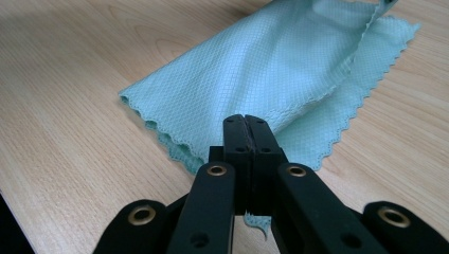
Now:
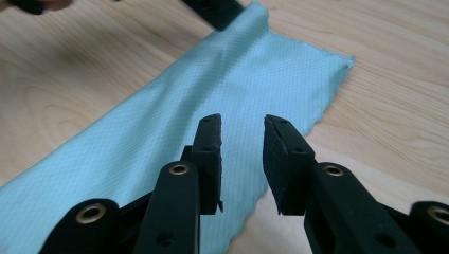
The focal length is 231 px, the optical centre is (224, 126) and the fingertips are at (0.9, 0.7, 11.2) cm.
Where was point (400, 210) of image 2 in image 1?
out of view
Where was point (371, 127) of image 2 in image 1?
[439, 75]
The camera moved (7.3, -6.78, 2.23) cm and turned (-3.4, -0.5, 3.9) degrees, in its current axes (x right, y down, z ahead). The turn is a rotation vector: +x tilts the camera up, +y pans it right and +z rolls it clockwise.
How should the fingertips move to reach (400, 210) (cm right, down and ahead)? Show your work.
Same point in image 1: out of view, so can't triangulate
Depth: about 13.5 cm
Right of the camera = (x - centre x) * depth / focal length = (400 - 224) * 13.5 / 231 = 10.3 cm
Down from the camera = (y - centre y) * depth / focal length = (210 - 126) * 13.5 / 231 = 4.9 cm
From the fingertips = (right, down, depth) - fingertips = (10.3, 4.9, 13.5) - (0.9, 0.7, 11.2) = (9.4, 4.2, 2.3) cm
Would closing now pinch that exact spot? no
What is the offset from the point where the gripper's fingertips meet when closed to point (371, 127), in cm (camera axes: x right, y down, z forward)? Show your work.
Same point in image 1: (439, 75)
Lens distortion: small
With the camera's turn undone = (439, 75) rotated by (3.4, 0.5, -3.9) degrees = (442, 45)
Parallax in y = 45 - 127 = -82 px
Pixels from centre = 45 - 126 = -81 px
Depth = (focal length * move down - pixels from centre * move ahead) / parallax = (231 * (-6.78) - (-81) * 2.23) / (-82) = (-1566.18 - (-180.63)) / (-82) = -1385.55 / (-82) = 16.9 cm
Right of the camera = (x - centre x) * depth / focal length = (371 - 224) * 16.9 / 231 = 10.8 cm
Down from the camera = (y - centre y) * depth / focal length = (127 - 126) * 16.9 / 231 = 0.1 cm
From the fingertips = (right, down, depth) - fingertips = (10.8, 0.1, 16.9) - (0.9, 0.7, 11.2) = (9.9, -0.6, 5.7) cm
Would closing now pinch that exact spot? no
